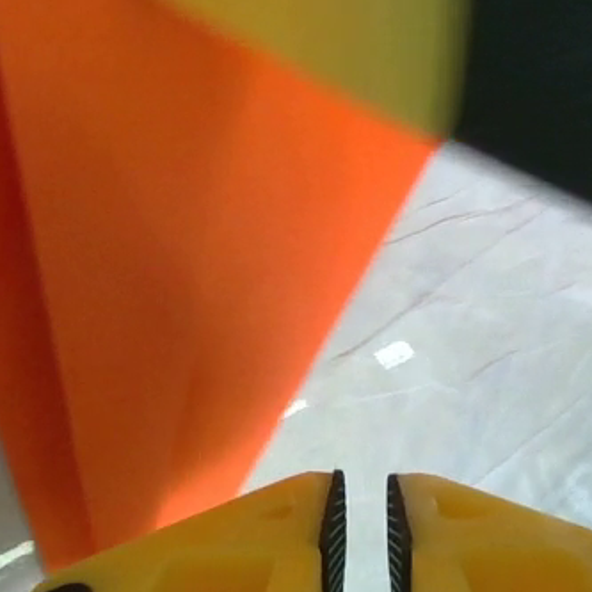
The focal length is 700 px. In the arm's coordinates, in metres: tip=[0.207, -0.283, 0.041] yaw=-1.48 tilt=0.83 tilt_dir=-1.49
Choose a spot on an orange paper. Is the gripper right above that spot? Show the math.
Orange paper: at (157, 260)
Going straight down, the gripper lands at: (250, 428)
Error right in the image ~ -0.012 m
Error up in the image ~ 0.034 m
Image right, in the arm's axes = (cos(yaw), sin(yaw)) = (cos(-1.48), sin(-1.48)) = (0.091, -0.996)
Image up, in the arm's axes = (-sin(yaw), cos(yaw)) = (0.996, 0.091)
Move = error right * image right + error up * image up = -0.012 * (0.091, -0.996) + 0.034 * (0.996, 0.091) = (0.033, 0.015) m
Target = tip + move = (0.207, -0.283) + (0.033, 0.015) = (0.240, -0.268) m
Distance to move = sqrt(0.033**2 + 0.015**2) = 0.036 m
Lined up (within 0.02 m)? 0.036 >= 0.02, so no
